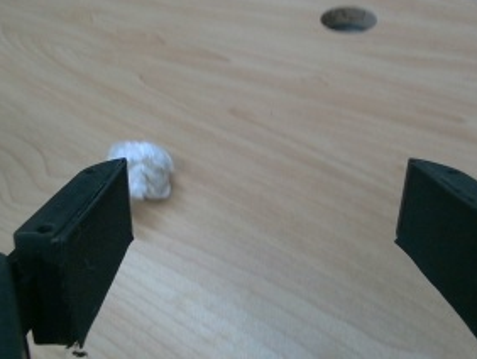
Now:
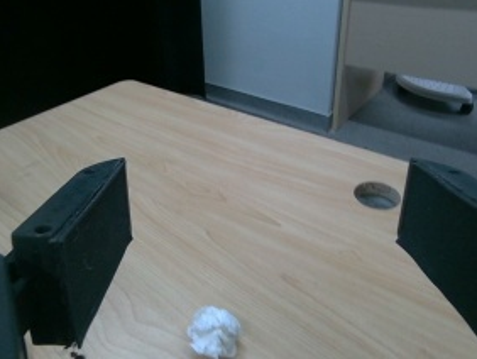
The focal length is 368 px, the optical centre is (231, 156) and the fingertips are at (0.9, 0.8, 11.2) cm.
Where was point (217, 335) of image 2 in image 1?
[140, 170]
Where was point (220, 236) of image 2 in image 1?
[156, 78]
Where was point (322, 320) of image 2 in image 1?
[278, 150]
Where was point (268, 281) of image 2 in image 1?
[213, 118]
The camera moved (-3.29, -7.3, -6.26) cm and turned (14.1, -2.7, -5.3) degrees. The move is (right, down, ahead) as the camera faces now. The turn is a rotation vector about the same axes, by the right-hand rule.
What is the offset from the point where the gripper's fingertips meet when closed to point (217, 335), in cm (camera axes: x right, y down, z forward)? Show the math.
Same point in image 1: (140, 170)
Lens distortion: small
Corrected for the turn = (140, 170) rotated by (-14.1, 2.7, 5.3) degrees = (150, 255)
Parallax in y = 255 - 335 = -80 px
Pixels from centre = 255 - 156 = 99 px
Depth = (focal length × move down - pixels from centre × move ahead) / parallax = (368 × (-7.3) - 99 × (-6.26)) / (-80) = (-2686.4 - (-619.74)) / (-80) = -2066.66 / (-80) = 25.8 cm
Right of the camera = (x - centre x) × depth / focal length = (217 - 231) × 25.8 / 368 = -1.0 cm
Down from the camera = (y - centre y) × depth / focal length = (335 - 156) × 25.8 / 368 = 12.5 cm
Offset = (right, down, depth) - fingertips = (-1.0, 12.5, 25.8) - (0.9, 0.8, 11.2) = (-1.9, 11.7, 14.6) cm
Would the fingertips close on that exact spot? no
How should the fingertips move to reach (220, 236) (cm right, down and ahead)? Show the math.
Same point in image 1: (156, 78)
Lens distortion: small
Corrected for the turn = (156, 78) rotated by (-14.1, 2.7, 5.3) degrees = (179, 164)
Parallax in y = 164 - 236 = -72 px
Pixels from centre = 164 - 156 = 8 px
Depth = (focal length × move down - pixels from centre × move ahead) / parallax = (368 × (-7.3) - 8 × (-6.26)) / (-72) = (-2686.4 - (-50.08)) / (-72) = -2636.32 / (-72) = 36.6 cm
Right of the camera = (x - centre x) × depth / focal length = (220 - 231) × 36.6 / 368 = -1.1 cm
Down from the camera = (y - centre y) × depth / focal length = (236 - 156) × 36.6 / 368 = 8.0 cm
Offset = (right, down, depth) - fingertips = (-1.1, 8.0, 36.6) - (0.9, 0.8, 11.2) = (-2.0, 7.2, 25.4) cm
Would the fingertips close on that exact spot? no
